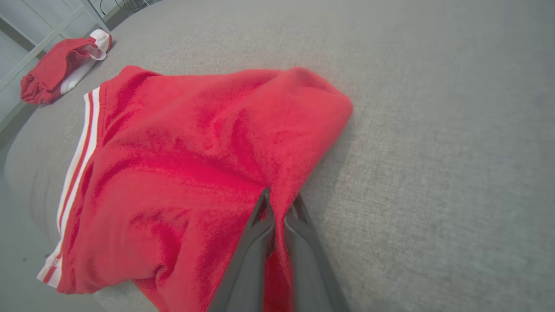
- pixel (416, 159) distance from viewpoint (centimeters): 10.2
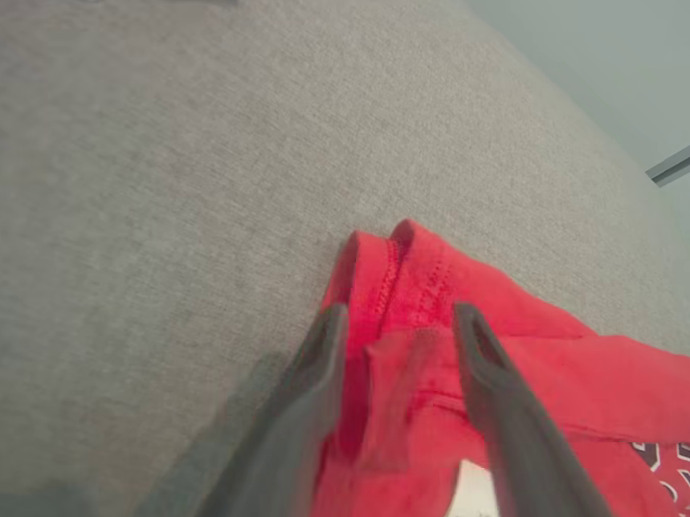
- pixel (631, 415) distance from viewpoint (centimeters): 16.7
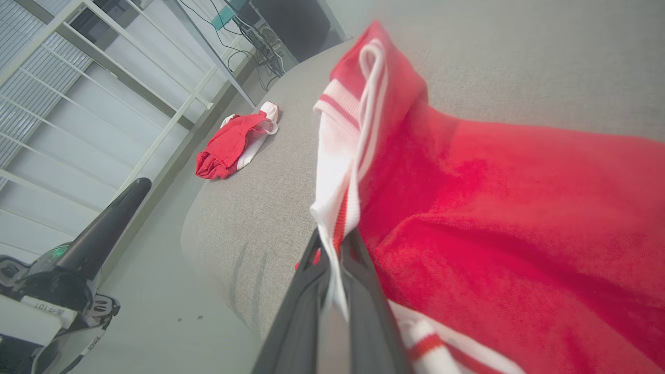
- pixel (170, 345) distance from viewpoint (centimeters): 100.5
